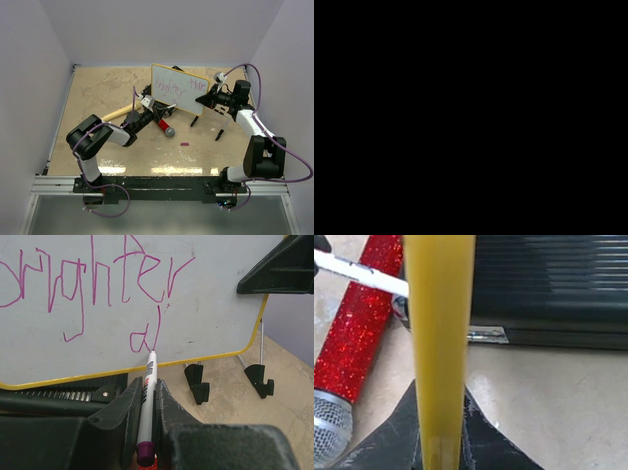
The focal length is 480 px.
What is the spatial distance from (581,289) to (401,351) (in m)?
0.16

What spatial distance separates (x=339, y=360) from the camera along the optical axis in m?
0.34

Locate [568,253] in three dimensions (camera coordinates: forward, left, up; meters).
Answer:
(0.302, -0.062, 0.063)

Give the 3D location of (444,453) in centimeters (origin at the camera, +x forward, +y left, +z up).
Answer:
(8.6, 0.5, -1.8)

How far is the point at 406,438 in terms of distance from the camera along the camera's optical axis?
9.6 centimetres

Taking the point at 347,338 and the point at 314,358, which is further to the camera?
the point at 314,358

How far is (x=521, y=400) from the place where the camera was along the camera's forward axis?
335 mm

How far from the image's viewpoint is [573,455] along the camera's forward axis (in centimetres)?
31.1

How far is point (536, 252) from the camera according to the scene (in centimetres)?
30.9

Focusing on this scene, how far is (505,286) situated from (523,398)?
0.269 ft

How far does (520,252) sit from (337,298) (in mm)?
187

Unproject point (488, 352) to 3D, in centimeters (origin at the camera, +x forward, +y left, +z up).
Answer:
(35.6, -1.2, 0.0)

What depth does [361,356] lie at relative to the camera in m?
0.35

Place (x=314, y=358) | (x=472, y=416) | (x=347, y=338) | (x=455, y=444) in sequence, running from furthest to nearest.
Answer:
1. (x=314, y=358)
2. (x=347, y=338)
3. (x=472, y=416)
4. (x=455, y=444)

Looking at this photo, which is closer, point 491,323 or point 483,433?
point 483,433

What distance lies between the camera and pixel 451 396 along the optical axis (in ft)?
0.25

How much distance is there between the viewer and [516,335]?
32.3 cm

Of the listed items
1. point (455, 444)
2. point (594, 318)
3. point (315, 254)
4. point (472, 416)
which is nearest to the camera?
point (455, 444)

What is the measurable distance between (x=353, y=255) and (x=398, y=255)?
77 millimetres

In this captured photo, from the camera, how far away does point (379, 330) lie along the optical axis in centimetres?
36.7

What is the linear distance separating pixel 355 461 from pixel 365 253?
1.053ft

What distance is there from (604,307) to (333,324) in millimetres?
200

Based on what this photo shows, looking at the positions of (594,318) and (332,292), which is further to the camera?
(332,292)
